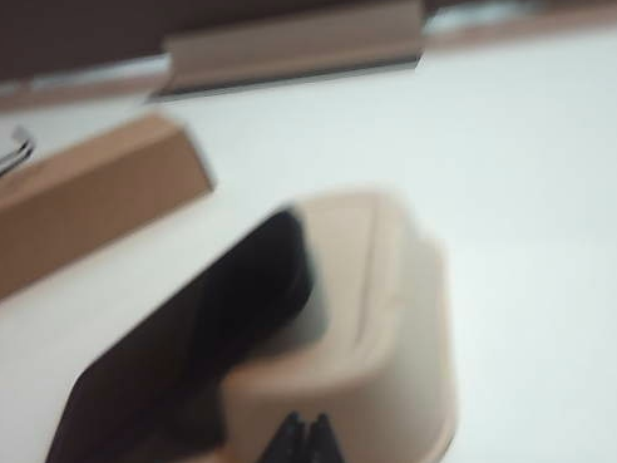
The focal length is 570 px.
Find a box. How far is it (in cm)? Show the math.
Location: (44, 215)
Endpoints: (38, 162), (86, 254)
Apparent size = √((86 − 38)² + (254 − 162)²) = 104 px
Actual size ≈ 8.1 cm
Depth = focal length × actual size / apparent size = 570 × 8.1 / 104 = 44.4 cm
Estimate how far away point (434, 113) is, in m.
0.528
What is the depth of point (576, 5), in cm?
70.2
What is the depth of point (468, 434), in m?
0.242
